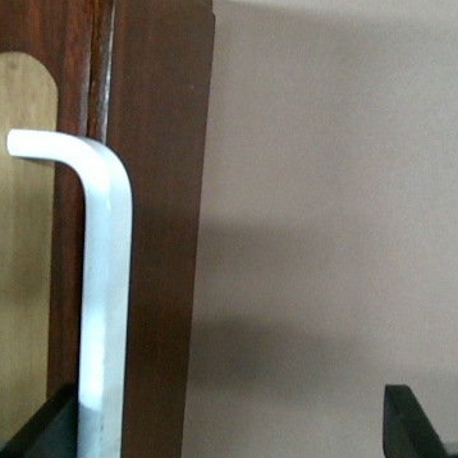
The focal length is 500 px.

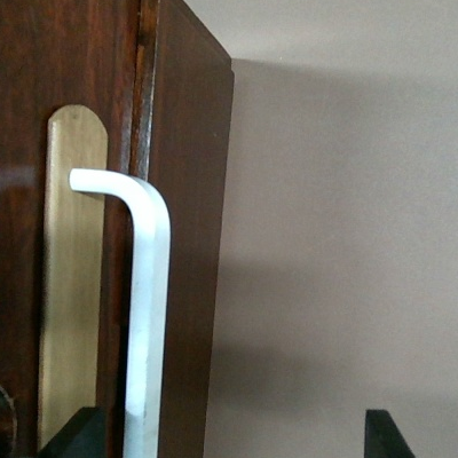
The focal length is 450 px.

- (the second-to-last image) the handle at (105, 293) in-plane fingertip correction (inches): 1.3 to the left, 1.8 up
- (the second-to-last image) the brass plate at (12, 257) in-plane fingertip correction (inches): 2.5 to the left, 2.1 up
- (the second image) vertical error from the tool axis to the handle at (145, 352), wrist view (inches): 1.4 up
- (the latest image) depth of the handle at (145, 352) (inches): 5.7
